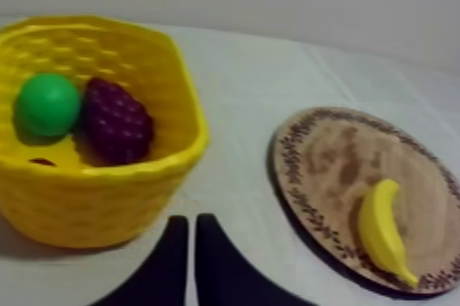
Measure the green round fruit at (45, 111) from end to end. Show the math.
Physical size ≈ 6.8 cm
Edges: (35, 138), (61, 75)
Size in pixels = √((61 − 35)² + (138 − 75)²) = 68 px
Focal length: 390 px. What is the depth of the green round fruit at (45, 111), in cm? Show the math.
Depth = focal length × physical size ÷ size in pixels = 390 × 6.8 ÷ 68 = 39.0 cm
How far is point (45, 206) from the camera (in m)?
0.24
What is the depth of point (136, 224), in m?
0.28
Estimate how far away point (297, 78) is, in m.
0.59
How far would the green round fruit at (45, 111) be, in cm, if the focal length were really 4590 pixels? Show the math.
Depth = focal length × physical size ÷ size in pixels = 4590 × 6.8 ÷ 68 = 459.0 cm
